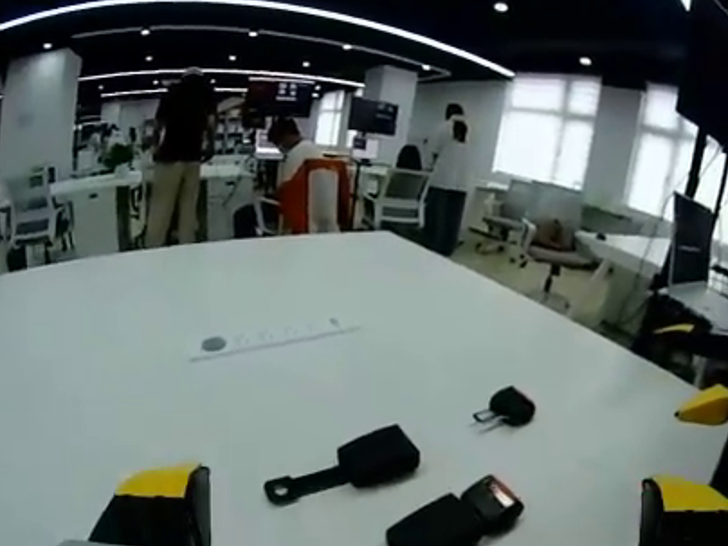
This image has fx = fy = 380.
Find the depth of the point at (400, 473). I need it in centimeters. 33.1 centimeters
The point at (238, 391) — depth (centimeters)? 44.4 centimeters
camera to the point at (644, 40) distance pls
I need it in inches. 108.0 inches
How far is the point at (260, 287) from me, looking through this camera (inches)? 30.2 inches
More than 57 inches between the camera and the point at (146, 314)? no
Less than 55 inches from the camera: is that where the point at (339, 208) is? no
